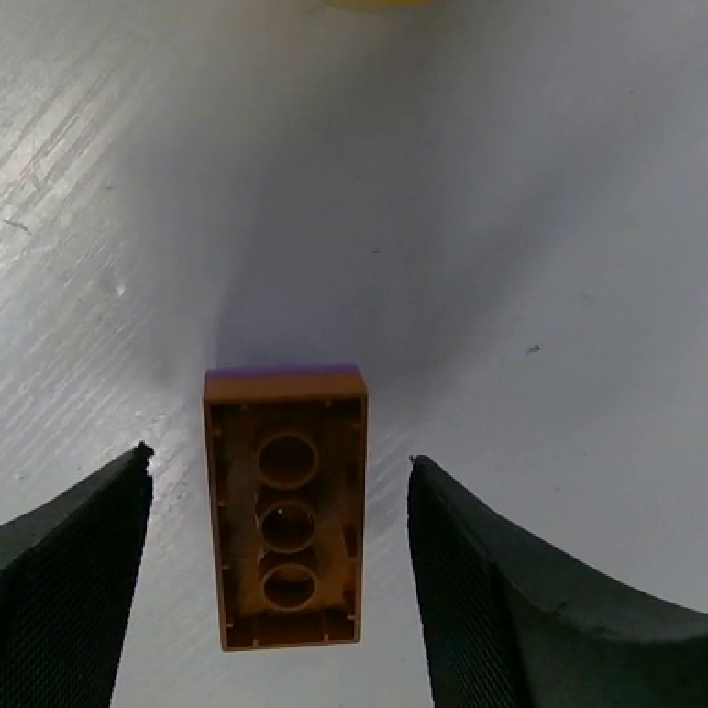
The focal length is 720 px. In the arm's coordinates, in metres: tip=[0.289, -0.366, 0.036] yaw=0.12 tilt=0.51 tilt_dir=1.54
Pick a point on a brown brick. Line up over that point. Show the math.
Brown brick: at (287, 505)
Going straight down, the gripper lands at: (275, 463)
Gap right in the picture ≈ 0.002 m
Gap up in the picture ≈ -0.007 m
Picture right, in the arm's axes = (cos(yaw), sin(yaw)) = (cos(0.12), sin(0.12)) = (0.993, 0.120)
Picture up, in the arm's axes = (-sin(yaw), cos(yaw)) = (-0.120, 0.993)
Move = gap right × picture right + gap up × picture up = 0.002 × (0.993, 0.120) + (-0.007) × (-0.120, 0.993) = (0.003, -0.007) m
Goal = tip + move = (0.289, -0.366) + (0.003, -0.007) = (0.292, -0.373) m
Distance to move = √(0.003² + (-0.007)²) = 0.008 m
Lined up before moving (within 0.02 m)? 0.008 < 0.02, so yes
